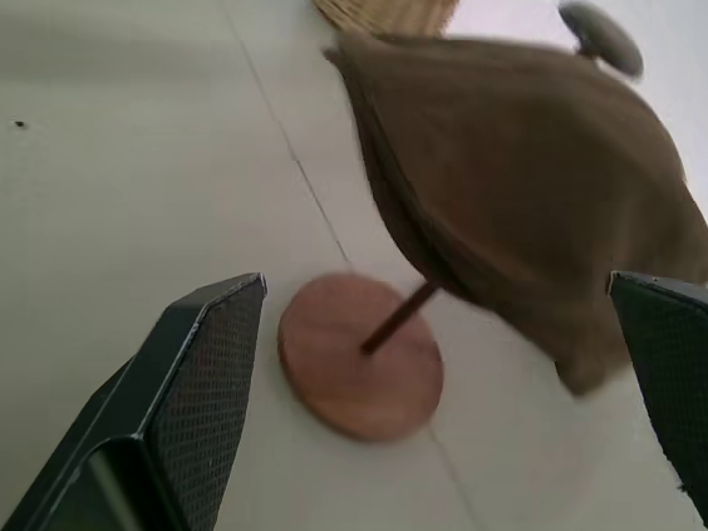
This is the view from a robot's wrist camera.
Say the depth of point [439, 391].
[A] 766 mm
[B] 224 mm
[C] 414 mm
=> [C] 414 mm
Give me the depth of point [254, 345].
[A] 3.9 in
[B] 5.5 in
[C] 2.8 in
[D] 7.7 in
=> [A] 3.9 in
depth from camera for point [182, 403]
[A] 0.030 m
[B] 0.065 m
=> [B] 0.065 m
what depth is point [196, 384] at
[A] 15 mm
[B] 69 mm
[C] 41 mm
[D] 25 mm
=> [B] 69 mm
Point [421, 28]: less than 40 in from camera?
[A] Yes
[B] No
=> [A] Yes
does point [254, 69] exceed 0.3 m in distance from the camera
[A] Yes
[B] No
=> [A] Yes
